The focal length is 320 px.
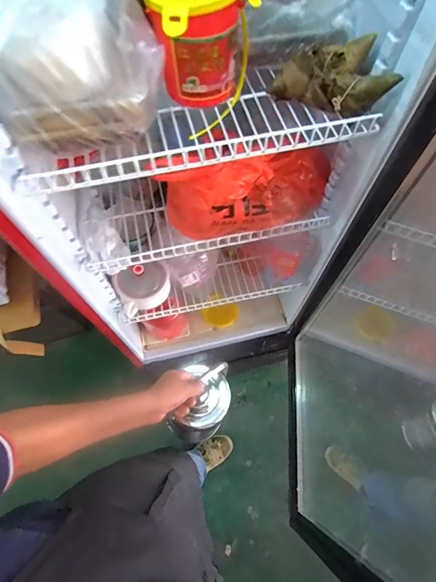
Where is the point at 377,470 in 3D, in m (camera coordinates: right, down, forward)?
(0.665, 0.748, 1.346)

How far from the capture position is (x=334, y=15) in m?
0.48

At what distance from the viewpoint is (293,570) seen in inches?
46.82

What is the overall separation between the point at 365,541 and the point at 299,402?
710 millimetres

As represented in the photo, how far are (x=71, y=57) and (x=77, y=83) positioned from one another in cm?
3.4

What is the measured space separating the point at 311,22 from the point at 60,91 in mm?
400

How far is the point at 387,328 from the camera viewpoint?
1.10 m

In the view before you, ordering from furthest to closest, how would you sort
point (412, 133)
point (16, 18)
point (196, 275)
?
point (196, 275) → point (412, 133) → point (16, 18)

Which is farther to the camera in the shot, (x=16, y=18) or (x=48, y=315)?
(x=48, y=315)

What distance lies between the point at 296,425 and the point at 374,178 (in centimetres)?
83.6

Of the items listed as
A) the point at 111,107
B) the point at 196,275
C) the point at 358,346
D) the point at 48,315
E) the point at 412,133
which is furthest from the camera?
the point at 48,315

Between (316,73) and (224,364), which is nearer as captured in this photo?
(316,73)

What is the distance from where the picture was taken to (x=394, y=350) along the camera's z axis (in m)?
1.09

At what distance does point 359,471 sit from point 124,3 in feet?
5.34

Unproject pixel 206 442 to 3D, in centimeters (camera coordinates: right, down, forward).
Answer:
(-4.8, 63.9, 136.5)

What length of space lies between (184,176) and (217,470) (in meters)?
1.33

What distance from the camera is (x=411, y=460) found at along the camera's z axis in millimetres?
1308

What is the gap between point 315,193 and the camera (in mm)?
651

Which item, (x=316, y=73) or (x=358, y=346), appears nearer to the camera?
(x=316, y=73)

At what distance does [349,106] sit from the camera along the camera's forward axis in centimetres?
44.8

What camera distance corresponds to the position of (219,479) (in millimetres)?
1392

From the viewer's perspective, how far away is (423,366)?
1077 mm

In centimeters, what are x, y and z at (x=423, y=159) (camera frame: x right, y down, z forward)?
(27.1, -17.3, 42.7)
